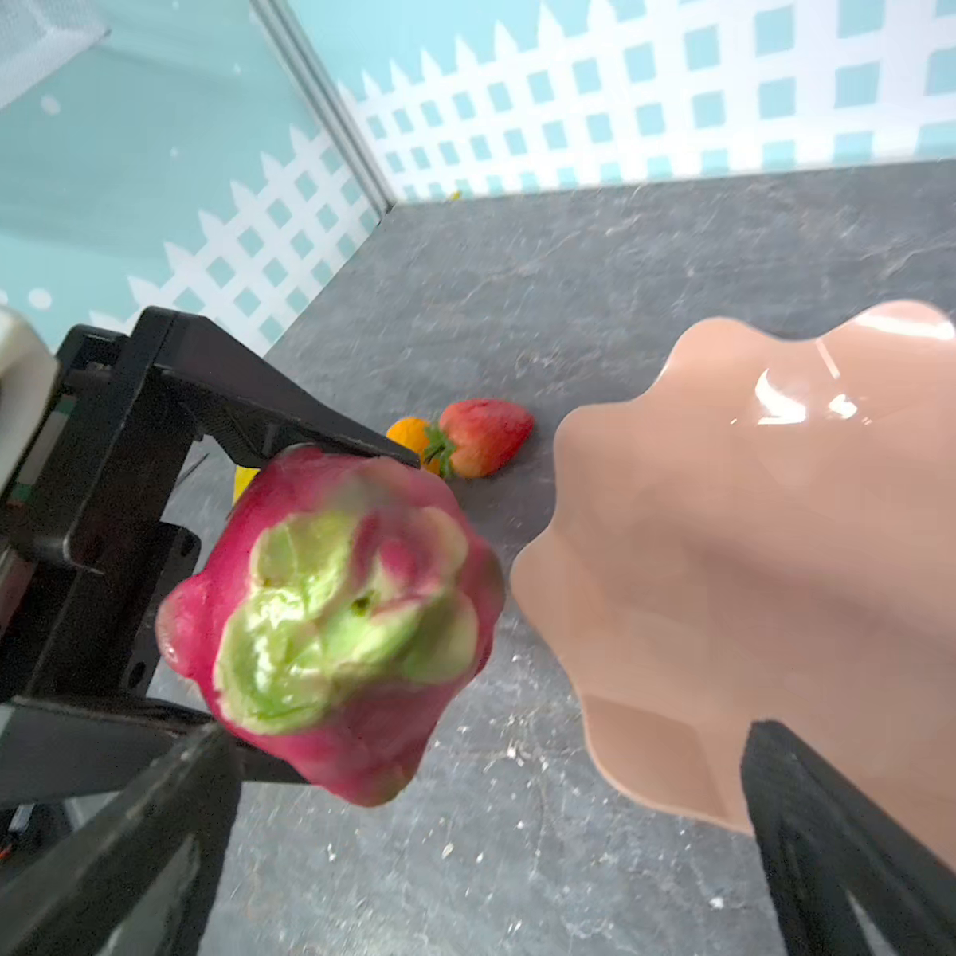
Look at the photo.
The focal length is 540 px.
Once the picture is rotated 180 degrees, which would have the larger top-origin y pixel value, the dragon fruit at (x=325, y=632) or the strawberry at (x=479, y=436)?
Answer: The strawberry
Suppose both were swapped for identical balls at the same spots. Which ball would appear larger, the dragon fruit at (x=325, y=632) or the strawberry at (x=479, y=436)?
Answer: The dragon fruit
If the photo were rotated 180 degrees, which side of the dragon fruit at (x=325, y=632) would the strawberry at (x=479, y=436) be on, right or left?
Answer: Left
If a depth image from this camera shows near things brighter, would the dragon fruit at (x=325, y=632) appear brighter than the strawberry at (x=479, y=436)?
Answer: Yes
